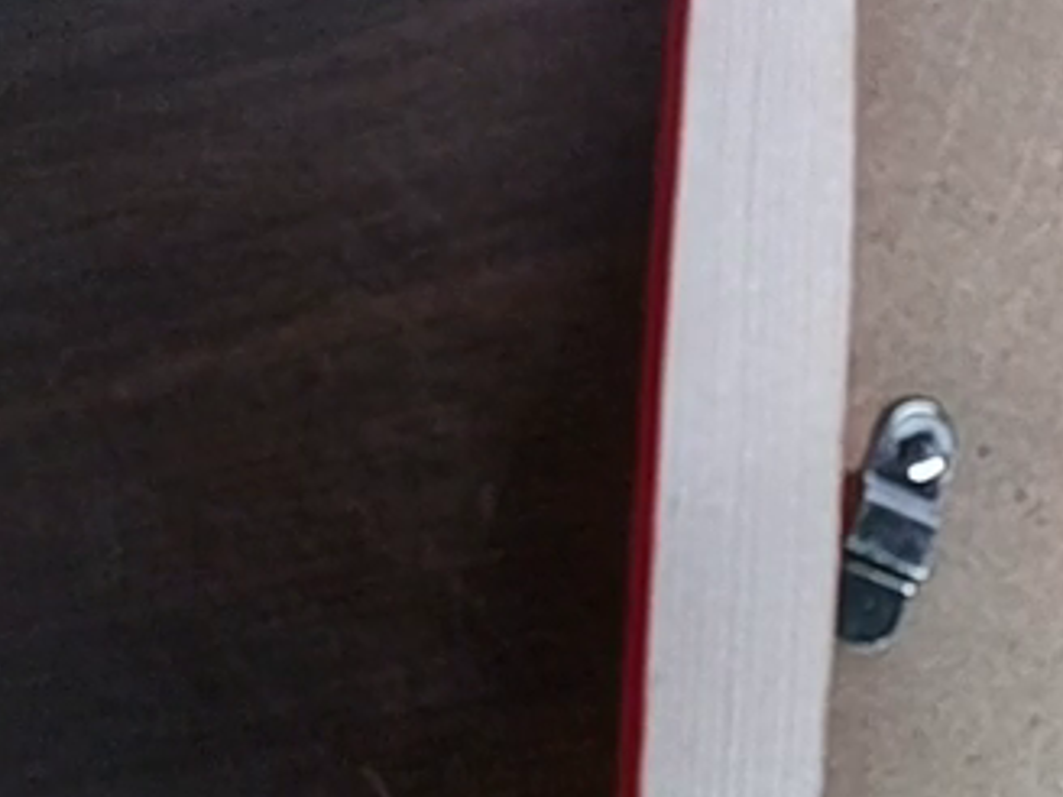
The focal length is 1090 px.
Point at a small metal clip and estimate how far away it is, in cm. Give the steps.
Position in the image: (889, 555)
Endpoints: (867, 650), (920, 399)
Apparent size = √((920 − 867)² + (650 − 399)²) = 257 px
True size ≈ 2.3 cm
Depth = focal length × true size / apparent size = 1090 × 2.3 / 257 = 9.8 cm
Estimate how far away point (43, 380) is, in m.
0.094
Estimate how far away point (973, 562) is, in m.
0.100
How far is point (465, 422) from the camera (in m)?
0.099
